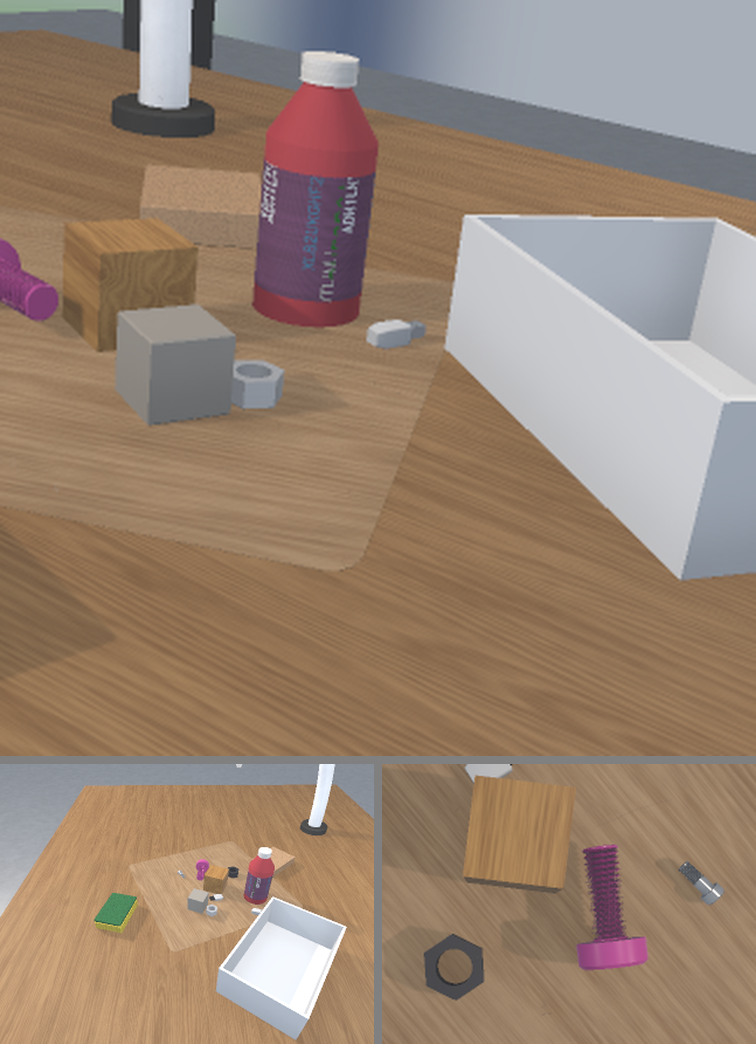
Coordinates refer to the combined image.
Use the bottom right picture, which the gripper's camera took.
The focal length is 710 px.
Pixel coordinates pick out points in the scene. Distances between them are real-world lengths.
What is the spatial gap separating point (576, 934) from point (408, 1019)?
0.109m

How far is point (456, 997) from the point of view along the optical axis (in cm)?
38.5

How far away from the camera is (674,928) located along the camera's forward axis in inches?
16.36

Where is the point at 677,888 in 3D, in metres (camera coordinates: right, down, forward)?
(0.062, -0.009, 0.416)

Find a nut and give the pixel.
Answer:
(439, 980)

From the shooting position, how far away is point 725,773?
0.421 meters

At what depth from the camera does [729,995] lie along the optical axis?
16.44 inches

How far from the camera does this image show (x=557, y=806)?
359mm

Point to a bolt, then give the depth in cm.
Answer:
(607, 916), 38.7 cm

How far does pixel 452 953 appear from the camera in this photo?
1.320 ft

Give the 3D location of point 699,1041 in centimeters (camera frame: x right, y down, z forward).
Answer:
(7.5, 8.0, 41.5)

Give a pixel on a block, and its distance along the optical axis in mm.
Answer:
[518,834], 357 mm

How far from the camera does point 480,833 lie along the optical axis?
0.355 meters

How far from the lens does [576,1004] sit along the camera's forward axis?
0.409 metres
